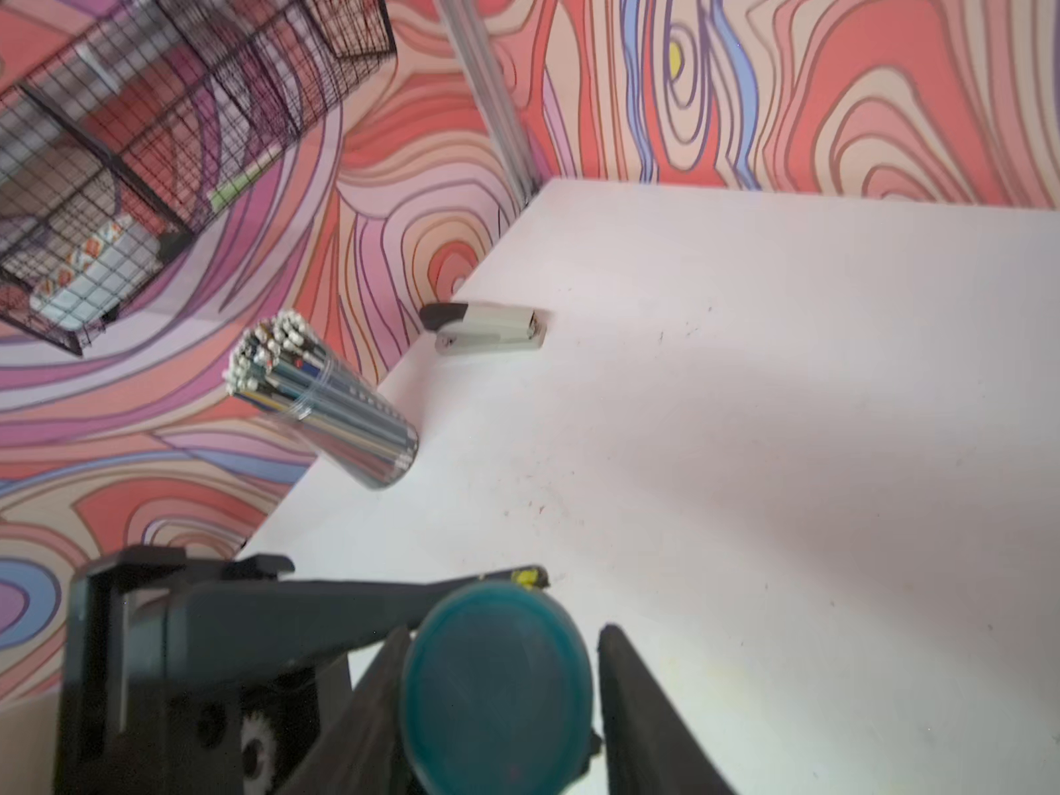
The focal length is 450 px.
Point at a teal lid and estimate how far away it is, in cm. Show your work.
Position in the image: (493, 688)
Edge pixels: (401, 687), (593, 687)
Apparent size = 593 − 401 = 192 px
Real size ≈ 3.3 cm
Depth = focal length × real size / apparent size = 450 × 3.3 / 192 = 7.7 cm
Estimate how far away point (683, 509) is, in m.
0.345
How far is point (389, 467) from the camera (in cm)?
47.9
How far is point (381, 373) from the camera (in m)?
0.685
